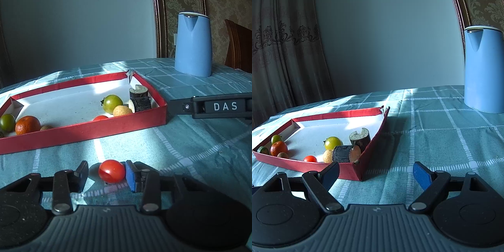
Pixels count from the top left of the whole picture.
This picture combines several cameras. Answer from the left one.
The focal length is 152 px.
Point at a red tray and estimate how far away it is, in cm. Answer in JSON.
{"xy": [74, 138], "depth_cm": 21.0}
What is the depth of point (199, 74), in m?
0.430
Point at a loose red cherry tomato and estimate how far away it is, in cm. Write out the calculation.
Position in the image: (111, 171)
Edges: (111, 159), (111, 183)
Size in pixels = 183 - 159 = 24 px
True size ~ 2.5 cm
Depth = focal length * true size / size in pixels = 152 * 2.5 / 24 = 15.8 cm
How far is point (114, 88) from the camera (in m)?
0.358
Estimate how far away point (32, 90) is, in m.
0.339
